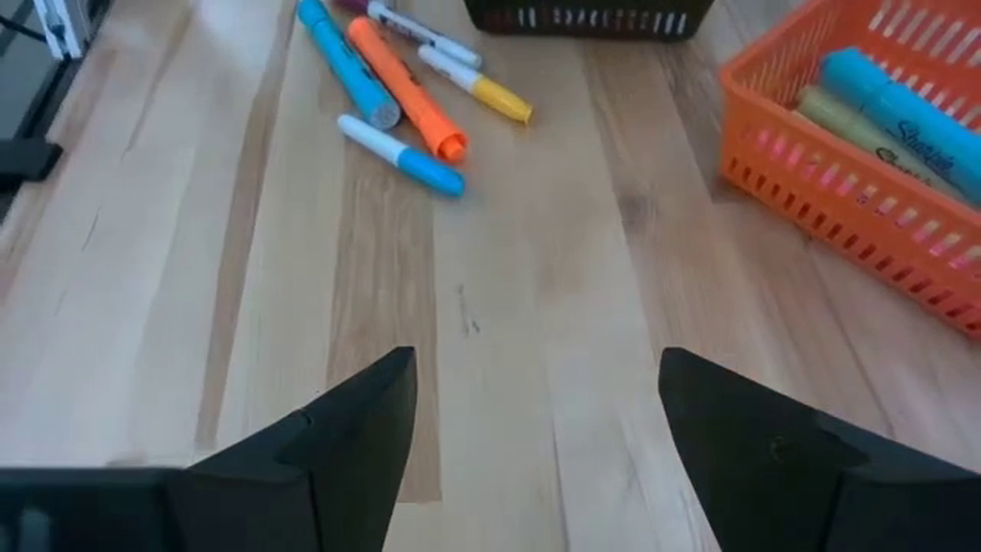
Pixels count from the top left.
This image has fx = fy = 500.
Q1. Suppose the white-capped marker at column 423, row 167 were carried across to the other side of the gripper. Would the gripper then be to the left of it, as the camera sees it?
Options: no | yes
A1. yes

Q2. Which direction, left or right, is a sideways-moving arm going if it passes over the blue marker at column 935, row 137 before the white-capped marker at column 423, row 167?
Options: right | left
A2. left

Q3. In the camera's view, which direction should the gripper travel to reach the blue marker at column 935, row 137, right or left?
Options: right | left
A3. right

